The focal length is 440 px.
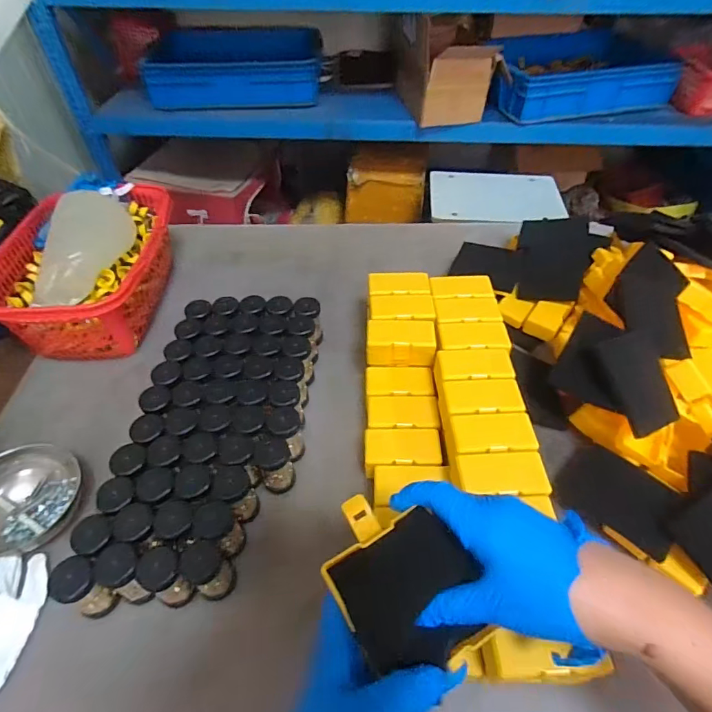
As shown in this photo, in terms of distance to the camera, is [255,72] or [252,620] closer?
[252,620]

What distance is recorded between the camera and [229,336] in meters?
0.546

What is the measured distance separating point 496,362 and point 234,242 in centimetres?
48.4

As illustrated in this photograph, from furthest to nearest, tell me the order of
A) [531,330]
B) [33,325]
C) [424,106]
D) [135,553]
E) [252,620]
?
1. [424,106]
2. [531,330]
3. [33,325]
4. [252,620]
5. [135,553]

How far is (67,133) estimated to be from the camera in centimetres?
127.1

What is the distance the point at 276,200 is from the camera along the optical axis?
1.774 meters

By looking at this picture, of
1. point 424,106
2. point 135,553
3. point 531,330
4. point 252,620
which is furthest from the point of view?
point 424,106

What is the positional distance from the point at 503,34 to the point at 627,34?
36.7 centimetres

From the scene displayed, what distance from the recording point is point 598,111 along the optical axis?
118.8cm

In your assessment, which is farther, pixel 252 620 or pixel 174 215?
pixel 174 215

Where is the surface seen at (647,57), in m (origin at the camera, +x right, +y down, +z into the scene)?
(0.886, -0.907, 1.327)

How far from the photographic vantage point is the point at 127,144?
55.26 inches

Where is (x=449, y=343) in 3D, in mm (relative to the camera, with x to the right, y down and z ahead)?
(108, -14, 507)

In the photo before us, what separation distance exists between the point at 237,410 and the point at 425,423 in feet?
0.676

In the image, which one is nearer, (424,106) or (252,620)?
(252,620)

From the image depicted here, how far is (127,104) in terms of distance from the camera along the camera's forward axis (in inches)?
54.21

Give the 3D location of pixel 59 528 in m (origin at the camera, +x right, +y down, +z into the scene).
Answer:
(-0.296, 0.172, 0.436)

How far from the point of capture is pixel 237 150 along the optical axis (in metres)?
1.607

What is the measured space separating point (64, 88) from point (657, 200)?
6.302 feet

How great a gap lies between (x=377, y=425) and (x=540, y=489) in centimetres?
17.4

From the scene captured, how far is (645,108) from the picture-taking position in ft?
3.793

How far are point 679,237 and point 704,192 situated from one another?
1.101 meters

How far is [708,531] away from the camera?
0.395 m
